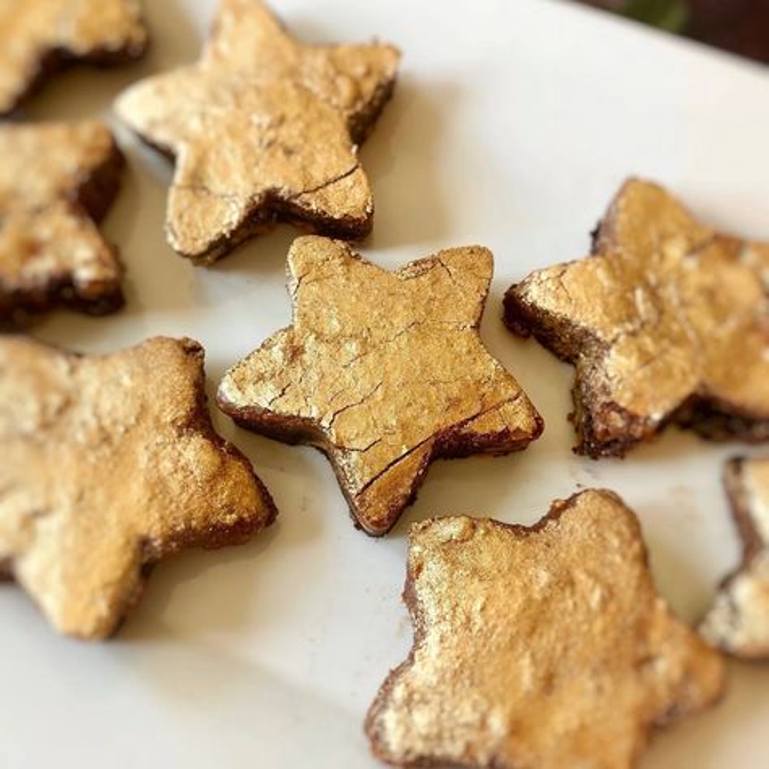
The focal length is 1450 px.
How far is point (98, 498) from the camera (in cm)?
31.3
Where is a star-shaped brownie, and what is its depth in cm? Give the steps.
Location: (383, 373)
Endpoints: (260, 347), (532, 406)
Span in the image = sqrt((532 - 260)**2 + (406 - 347)**2) = 278 px
Physical span ~ 6.2 cm
Depth = focal length * physical span / span in the image = 1450 * 6.2 / 278 = 32.3 cm
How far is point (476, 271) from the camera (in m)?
0.333
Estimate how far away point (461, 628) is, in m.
0.310
